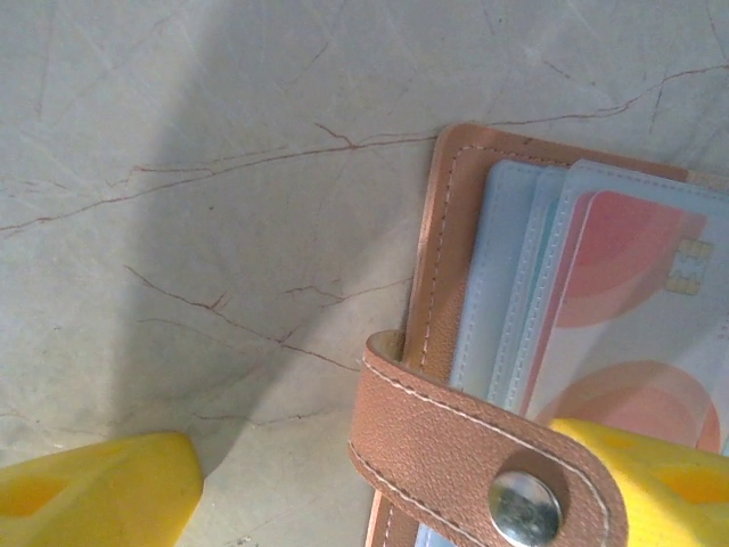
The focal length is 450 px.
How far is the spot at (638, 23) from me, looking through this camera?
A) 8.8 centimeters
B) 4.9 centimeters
A
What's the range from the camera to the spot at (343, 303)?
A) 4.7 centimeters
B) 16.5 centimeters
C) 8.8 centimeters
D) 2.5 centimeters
C
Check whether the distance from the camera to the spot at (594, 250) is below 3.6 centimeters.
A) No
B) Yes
A
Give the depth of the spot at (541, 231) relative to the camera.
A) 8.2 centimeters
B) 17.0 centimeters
A
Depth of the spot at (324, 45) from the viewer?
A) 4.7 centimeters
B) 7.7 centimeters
B
